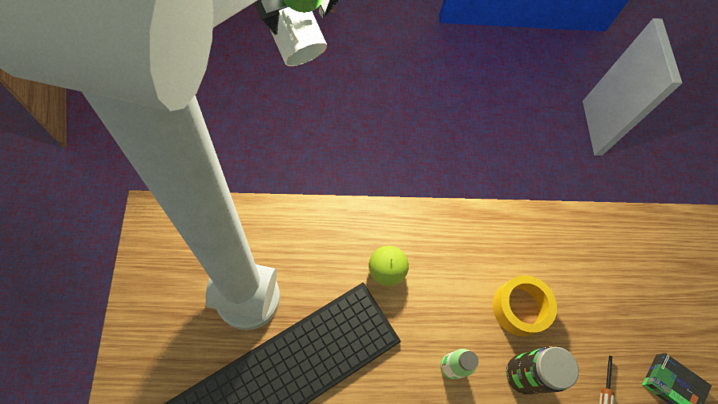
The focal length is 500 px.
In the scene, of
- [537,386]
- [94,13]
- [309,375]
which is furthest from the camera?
[309,375]

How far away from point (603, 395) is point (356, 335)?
0.46 m

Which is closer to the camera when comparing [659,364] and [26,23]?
[26,23]

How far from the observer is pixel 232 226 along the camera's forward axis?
56.0 centimetres

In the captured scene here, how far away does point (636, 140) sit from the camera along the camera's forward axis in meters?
2.20

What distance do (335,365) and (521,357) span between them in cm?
32.7

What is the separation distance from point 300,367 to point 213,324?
180mm

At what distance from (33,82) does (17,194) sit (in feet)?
1.41

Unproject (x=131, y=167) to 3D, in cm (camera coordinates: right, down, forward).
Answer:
(-89.5, -13.4, 196.5)

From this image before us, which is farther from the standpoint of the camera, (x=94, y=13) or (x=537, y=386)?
(x=537, y=386)

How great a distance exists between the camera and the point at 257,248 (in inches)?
38.38

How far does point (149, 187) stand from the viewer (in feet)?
1.46

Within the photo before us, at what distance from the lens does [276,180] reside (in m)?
1.99

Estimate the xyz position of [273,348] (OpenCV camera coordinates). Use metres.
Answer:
(-0.152, 0.261, 0.889)

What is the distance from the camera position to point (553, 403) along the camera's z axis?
905 millimetres

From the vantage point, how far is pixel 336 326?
36.02 inches

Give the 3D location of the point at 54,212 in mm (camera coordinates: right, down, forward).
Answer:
(-1143, 41, 1870)

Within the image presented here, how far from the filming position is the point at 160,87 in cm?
27.5

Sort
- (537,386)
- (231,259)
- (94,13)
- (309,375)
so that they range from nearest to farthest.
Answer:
(94,13)
(231,259)
(537,386)
(309,375)

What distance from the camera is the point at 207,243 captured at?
21.66 inches

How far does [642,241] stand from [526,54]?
1.52 metres

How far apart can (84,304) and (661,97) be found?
2.15m

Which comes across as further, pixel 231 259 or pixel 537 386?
pixel 537 386
